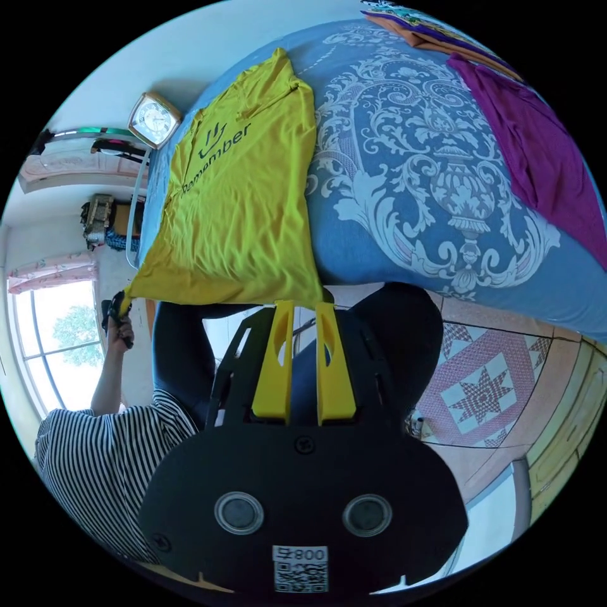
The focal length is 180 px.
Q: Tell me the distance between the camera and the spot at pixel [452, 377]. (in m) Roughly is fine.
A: The spot at pixel [452, 377] sits about 0.77 metres away.
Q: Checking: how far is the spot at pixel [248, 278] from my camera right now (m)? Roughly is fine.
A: I'd say 0.41 metres.
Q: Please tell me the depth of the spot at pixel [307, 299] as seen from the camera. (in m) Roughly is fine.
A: Depth: 0.37 metres.
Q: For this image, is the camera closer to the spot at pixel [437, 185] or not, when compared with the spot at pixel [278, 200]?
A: Yes.
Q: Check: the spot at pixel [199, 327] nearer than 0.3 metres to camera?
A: No.
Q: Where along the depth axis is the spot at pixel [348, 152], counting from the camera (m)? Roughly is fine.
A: Somewhere near 0.22 metres.
